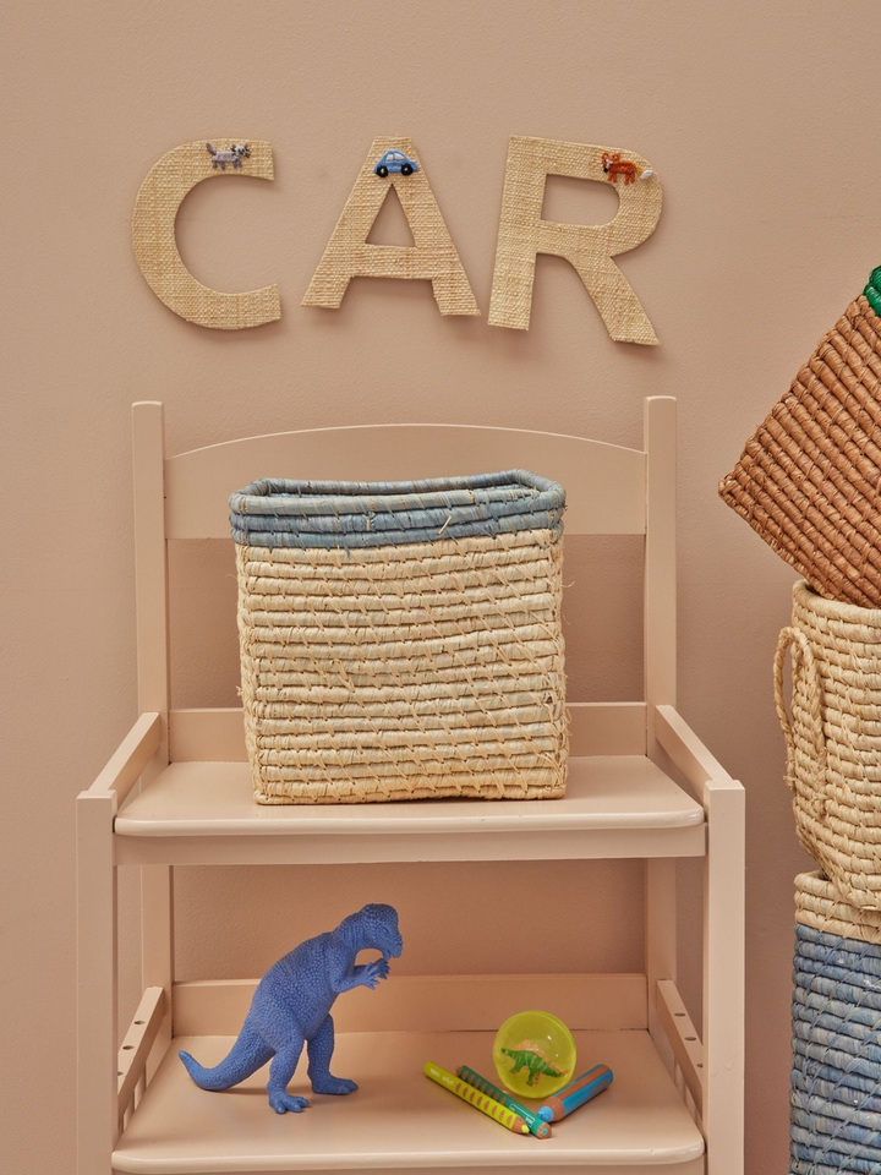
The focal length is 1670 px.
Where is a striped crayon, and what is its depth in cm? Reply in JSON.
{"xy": [476, 1098], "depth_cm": 150.4}
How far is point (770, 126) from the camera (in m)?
1.707
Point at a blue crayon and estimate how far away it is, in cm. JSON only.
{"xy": [576, 1093], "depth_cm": 149.6}
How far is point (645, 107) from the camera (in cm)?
169.6
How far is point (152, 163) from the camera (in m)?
1.687
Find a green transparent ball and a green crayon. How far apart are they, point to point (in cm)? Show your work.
Green transparent ball: at (534, 1054), depth ≈ 153.7 cm
Green crayon: at (505, 1100), depth ≈ 148.6 cm
Offset across the image ≈ 3.9 cm
Depth offset = 153.7 - 148.6 = 5.1 cm
Straight-line distance = sqrt(offset across the image^2 + depth offset^2) = sqrt(3.9^2 + 5.1^2) = 6.4 cm
